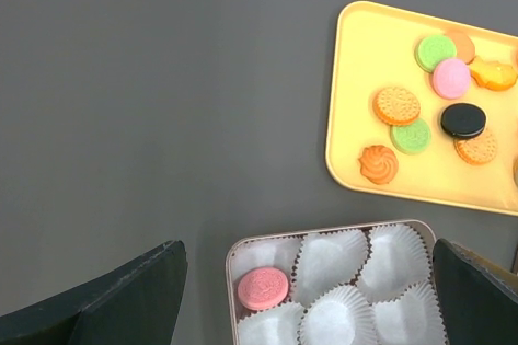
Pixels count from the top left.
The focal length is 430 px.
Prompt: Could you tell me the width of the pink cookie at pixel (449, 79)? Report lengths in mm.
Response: Approx. 42 mm

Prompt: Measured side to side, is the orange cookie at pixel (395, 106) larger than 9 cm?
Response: Nope

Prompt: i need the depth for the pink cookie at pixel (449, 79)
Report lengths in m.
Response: Approx. 0.464 m

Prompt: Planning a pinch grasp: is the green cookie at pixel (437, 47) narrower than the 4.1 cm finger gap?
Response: Yep

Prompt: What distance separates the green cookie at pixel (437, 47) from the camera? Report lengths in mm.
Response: Approx. 474 mm

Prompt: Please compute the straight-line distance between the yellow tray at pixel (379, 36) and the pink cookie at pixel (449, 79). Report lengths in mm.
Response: Approx. 90 mm

